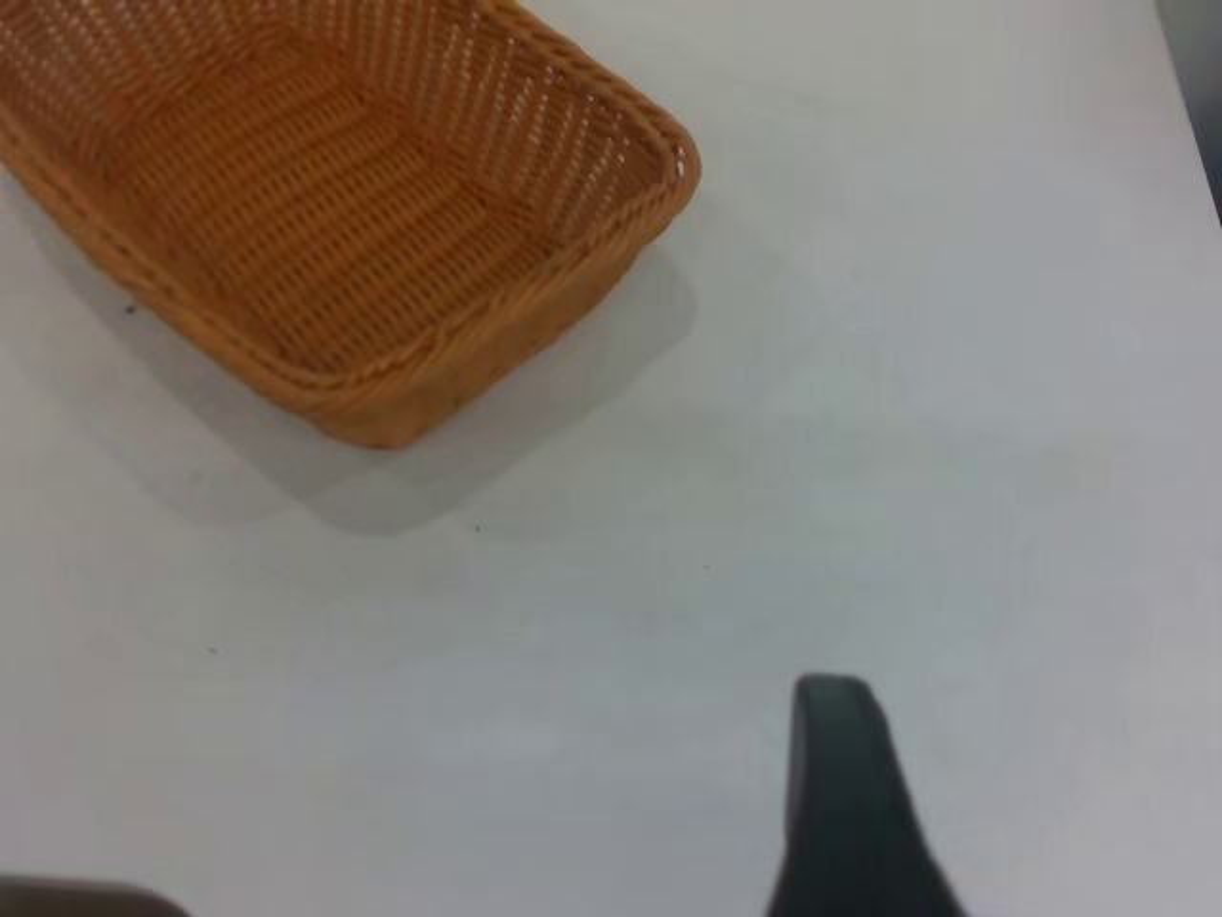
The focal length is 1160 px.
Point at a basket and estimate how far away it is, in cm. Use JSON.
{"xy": [371, 199], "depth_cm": 54.4}
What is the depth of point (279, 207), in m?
0.54
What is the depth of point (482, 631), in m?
0.45
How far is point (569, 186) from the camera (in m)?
0.51
